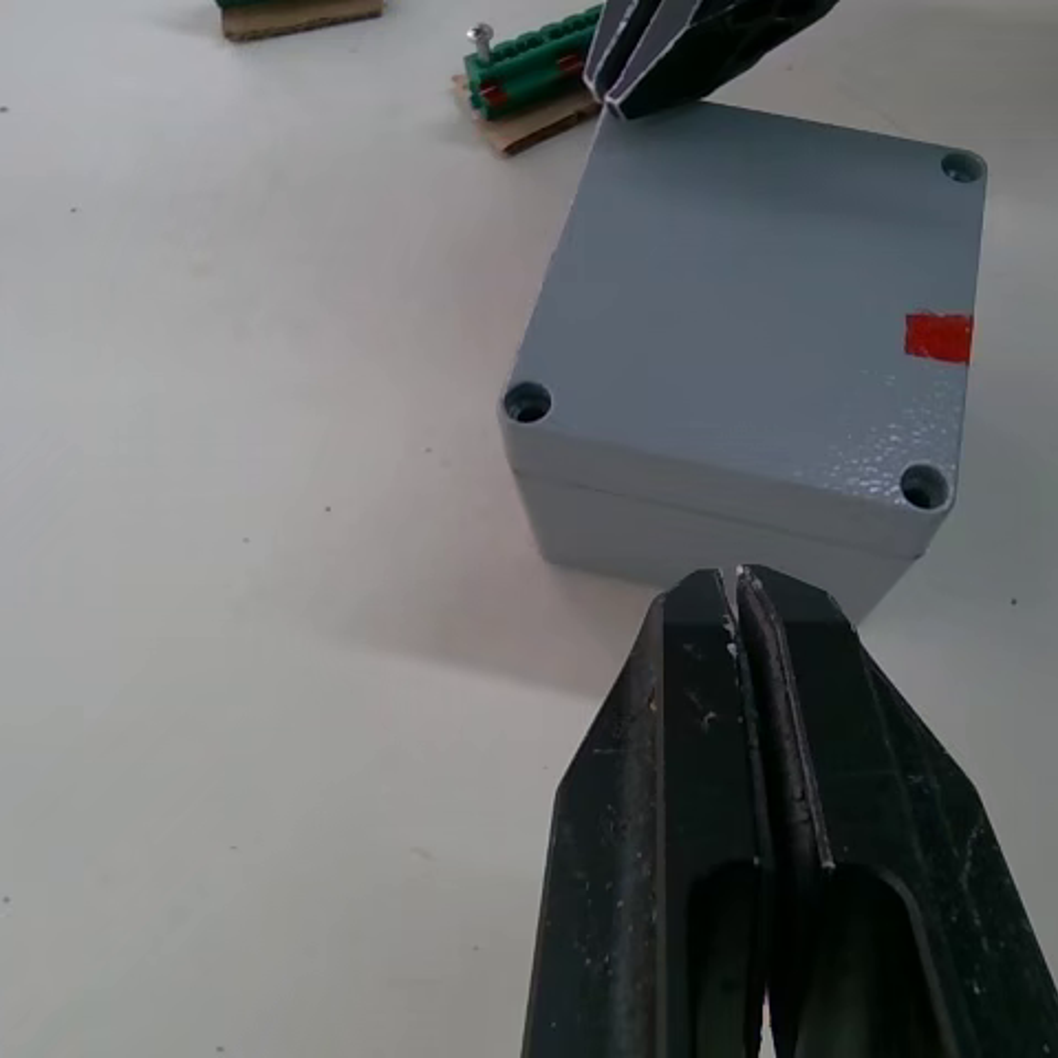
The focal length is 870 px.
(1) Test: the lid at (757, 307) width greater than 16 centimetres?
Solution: no
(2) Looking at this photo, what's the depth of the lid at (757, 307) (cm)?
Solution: 14.1 centimetres
